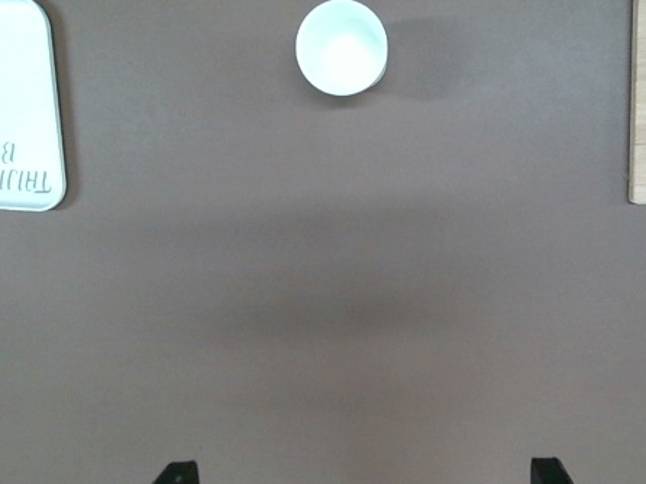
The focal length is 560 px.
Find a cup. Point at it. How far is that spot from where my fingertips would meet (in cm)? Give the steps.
Where the fingertips would meet: pixel (364, 467), depth ≈ 16.4 cm
Cup: pixel (342, 44), depth ≈ 49.8 cm
Ahead = object depth - fingertip depth = 49.8 - 16.4 = 33.4 cm
Right of the fingertips ≈ -4.2 cm
Down from the fingertips ≈ -25.5 cm
Total distance = √(ahead² + right² + down²) = √(33.4² + (-4.2)² + (-25.5)²) = 42.2 cm
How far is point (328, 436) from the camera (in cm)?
63.6
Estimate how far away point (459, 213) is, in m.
0.562
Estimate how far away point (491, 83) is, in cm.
53.1
